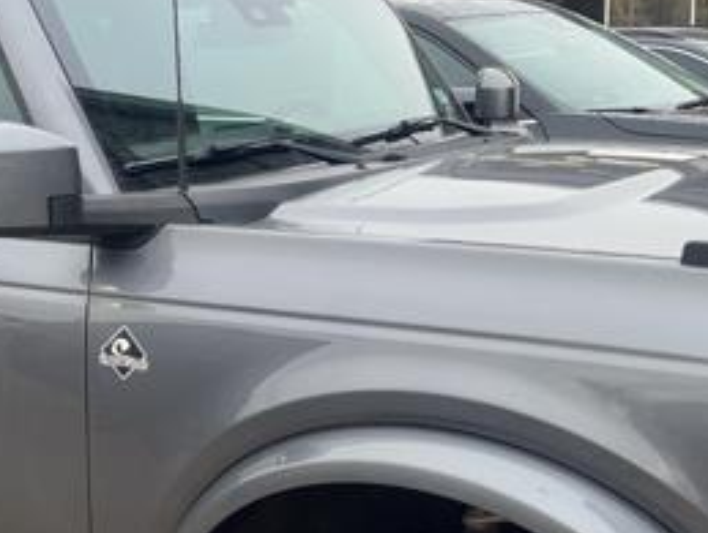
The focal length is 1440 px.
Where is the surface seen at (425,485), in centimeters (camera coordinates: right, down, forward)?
(11, 35, 231)

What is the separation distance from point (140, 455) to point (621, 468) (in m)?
0.92

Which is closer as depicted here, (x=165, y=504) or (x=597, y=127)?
(x=165, y=504)

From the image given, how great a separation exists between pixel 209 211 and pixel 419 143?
0.91 meters

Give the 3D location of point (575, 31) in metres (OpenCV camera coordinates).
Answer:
(1.09, -1.16, 7.51)

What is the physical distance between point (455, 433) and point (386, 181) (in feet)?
2.83

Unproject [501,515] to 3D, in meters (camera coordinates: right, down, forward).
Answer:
(0.23, 0.39, 2.25)

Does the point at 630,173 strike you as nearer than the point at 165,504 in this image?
No

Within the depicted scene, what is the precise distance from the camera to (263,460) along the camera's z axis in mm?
2494

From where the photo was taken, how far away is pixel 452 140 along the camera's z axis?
3711 mm

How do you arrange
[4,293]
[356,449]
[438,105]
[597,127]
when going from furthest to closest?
[597,127] > [438,105] > [4,293] > [356,449]

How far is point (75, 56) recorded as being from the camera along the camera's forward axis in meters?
2.94

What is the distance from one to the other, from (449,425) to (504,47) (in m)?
4.69

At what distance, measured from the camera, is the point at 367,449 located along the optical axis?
2375 mm

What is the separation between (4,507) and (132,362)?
49 centimetres

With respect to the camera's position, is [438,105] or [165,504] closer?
[165,504]

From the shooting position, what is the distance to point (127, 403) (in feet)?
8.74

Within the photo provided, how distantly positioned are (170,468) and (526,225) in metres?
0.77

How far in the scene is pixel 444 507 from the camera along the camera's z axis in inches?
102

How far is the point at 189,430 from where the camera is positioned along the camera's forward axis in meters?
2.58

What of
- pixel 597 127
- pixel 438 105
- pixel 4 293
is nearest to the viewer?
pixel 4 293

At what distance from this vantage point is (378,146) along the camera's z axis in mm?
3406

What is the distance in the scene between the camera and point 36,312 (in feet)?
9.11
